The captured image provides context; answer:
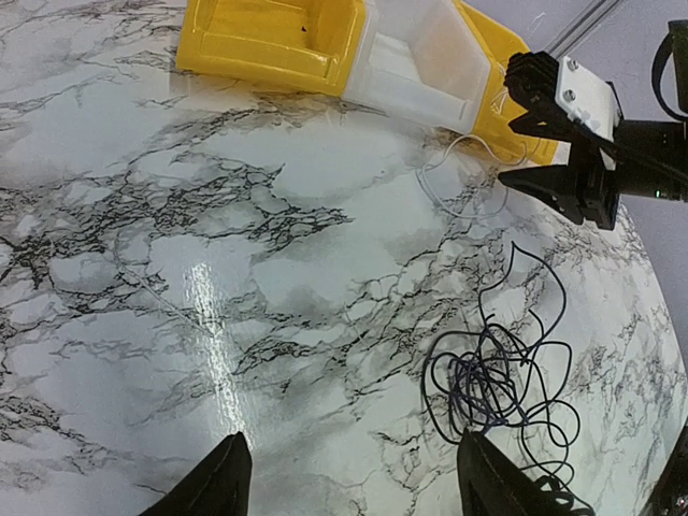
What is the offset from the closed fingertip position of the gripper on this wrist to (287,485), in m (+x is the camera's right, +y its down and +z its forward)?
(-0.032, 0.057, 0.064)

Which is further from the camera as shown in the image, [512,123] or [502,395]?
[512,123]

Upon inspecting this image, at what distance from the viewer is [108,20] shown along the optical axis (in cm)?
21.5

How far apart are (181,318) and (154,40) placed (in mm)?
231

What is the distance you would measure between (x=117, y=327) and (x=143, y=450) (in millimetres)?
61

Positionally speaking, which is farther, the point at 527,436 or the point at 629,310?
the point at 629,310

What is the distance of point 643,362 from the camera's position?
0.347 meters

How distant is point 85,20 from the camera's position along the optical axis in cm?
20.6

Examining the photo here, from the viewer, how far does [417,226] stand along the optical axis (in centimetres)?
25.8

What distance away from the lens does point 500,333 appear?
0.831 ft

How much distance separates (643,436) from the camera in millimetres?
298

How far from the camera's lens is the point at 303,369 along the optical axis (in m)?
0.185

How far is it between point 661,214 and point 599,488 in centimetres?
49.0

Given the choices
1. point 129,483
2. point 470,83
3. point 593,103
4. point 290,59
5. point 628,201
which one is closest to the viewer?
point 129,483

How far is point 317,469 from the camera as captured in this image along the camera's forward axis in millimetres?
166

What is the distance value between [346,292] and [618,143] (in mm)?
205

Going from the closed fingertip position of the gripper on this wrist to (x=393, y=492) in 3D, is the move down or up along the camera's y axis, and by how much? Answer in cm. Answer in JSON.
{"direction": "down", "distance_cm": 7.5}

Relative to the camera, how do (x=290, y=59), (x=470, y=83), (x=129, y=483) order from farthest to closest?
1. (x=470, y=83)
2. (x=290, y=59)
3. (x=129, y=483)

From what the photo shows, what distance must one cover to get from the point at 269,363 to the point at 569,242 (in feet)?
1.114

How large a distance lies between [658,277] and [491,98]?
50.4 centimetres

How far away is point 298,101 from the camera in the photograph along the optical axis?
26.0cm

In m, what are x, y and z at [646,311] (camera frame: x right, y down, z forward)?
(0.425, 0.066, 0.399)

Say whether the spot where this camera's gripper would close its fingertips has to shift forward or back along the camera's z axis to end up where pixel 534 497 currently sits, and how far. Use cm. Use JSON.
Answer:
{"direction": "back", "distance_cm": 3.7}

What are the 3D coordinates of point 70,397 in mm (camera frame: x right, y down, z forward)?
(-133, 63, 129)

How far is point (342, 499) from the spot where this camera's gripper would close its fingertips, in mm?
100

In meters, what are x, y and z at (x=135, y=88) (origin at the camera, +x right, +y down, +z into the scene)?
(-0.151, -0.124, 0.205)

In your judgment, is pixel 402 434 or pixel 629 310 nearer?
pixel 402 434
